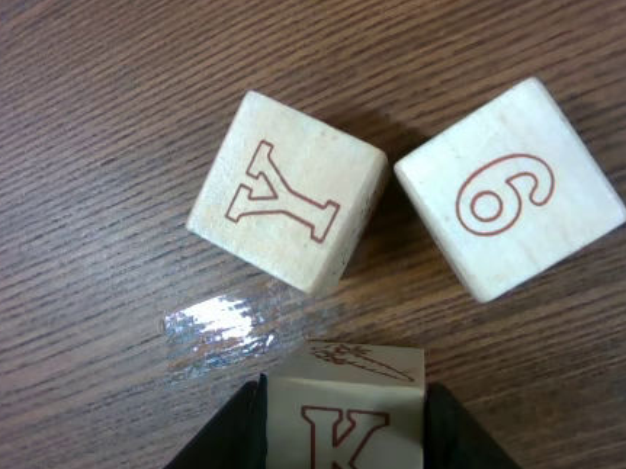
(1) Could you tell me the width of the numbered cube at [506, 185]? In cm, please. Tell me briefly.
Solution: Around 3.0 centimeters, I'd say.
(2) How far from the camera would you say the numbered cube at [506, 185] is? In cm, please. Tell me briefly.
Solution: Estimated at 8.2 centimeters.
